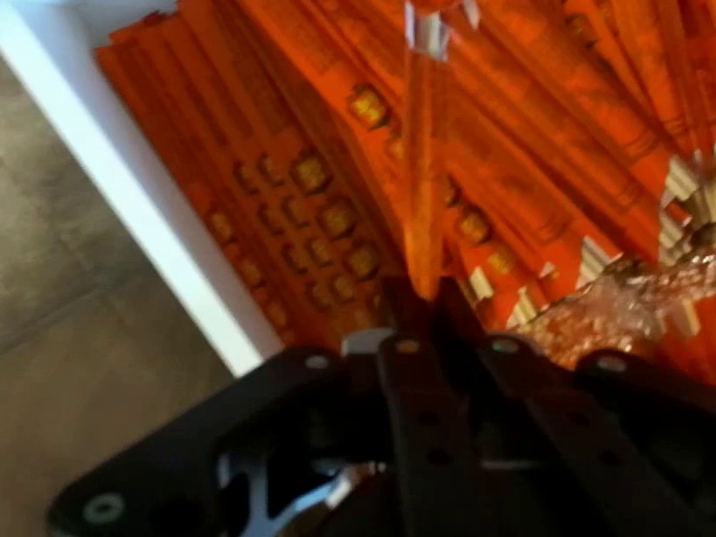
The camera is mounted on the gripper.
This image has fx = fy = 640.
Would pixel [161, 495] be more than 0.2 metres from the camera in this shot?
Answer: no
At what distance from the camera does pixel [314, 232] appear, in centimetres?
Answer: about 32.4 centimetres
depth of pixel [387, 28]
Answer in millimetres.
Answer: about 281 millimetres
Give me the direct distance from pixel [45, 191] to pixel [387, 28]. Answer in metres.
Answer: about 0.888 metres
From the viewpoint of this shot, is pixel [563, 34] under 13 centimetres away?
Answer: no
